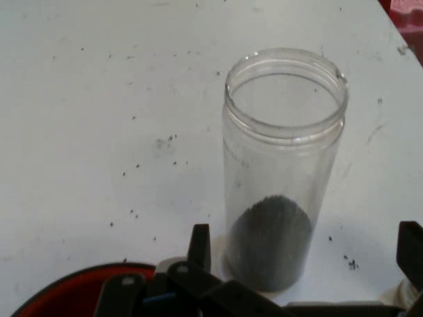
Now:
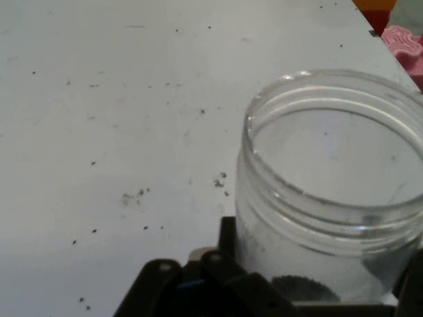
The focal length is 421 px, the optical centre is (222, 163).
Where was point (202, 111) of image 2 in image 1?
[218, 73]
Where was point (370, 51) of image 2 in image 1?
[366, 12]
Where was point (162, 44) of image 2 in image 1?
[184, 18]
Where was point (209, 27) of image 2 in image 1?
[225, 0]
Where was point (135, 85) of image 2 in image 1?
[163, 55]
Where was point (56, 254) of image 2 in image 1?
[111, 182]
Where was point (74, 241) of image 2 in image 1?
[123, 173]
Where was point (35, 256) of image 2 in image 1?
[97, 184]
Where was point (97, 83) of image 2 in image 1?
[132, 55]
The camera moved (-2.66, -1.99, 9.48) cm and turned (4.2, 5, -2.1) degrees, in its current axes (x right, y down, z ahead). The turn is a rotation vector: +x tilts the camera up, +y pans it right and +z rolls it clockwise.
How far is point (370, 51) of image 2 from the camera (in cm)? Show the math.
Same point in image 1: (366, 12)
Lens distortion: small
Without the rotation = (366, 12) rotated by (-4.2, -5, 2.1) degrees = (328, 54)
Parallax in x = 328 - 370 = -42 px
Pixels from centre = 328 - 222 = 106 px
Depth = (focal length × move right - pixels from centre × move ahead) / parallax = (421 × (-2.66) - 106 × 9.48) / (-42) = (-1119.86 - 1004.88) / (-42) = -2124.74 / (-42) = 50.6 cm
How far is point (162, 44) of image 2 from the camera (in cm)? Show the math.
Same point in image 1: (184, 18)
Lens distortion: small
Without the rotation = (184, 18) rotated by (-4.2, -5, 2.1) degrees = (153, 48)
Parallax in x = 153 - 162 = -9 px, too small to triangulate
Depth ≈ 48.9 cm
